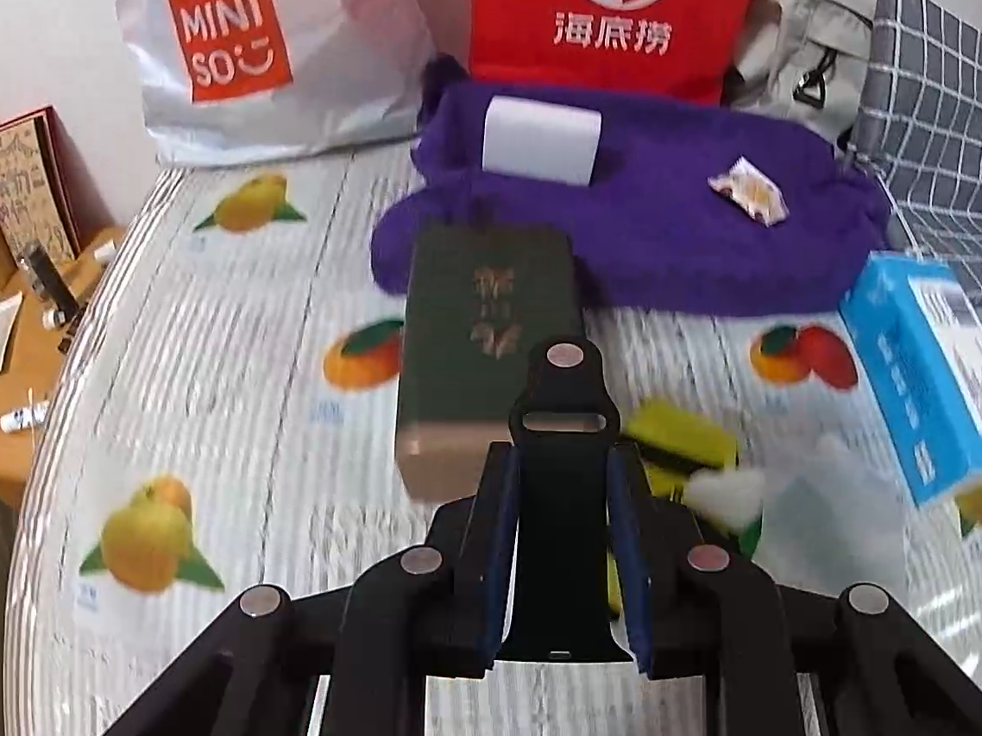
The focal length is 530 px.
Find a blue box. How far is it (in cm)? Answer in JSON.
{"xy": [933, 373], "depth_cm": 25.0}
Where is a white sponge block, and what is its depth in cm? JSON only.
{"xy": [540, 140], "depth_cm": 35.8}
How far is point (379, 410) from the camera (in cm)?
25.7
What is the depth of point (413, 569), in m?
0.07
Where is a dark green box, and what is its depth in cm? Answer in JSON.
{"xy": [484, 347], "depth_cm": 21.3}
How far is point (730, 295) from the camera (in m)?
0.31
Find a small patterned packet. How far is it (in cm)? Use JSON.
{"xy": [752, 191], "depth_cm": 39.6}
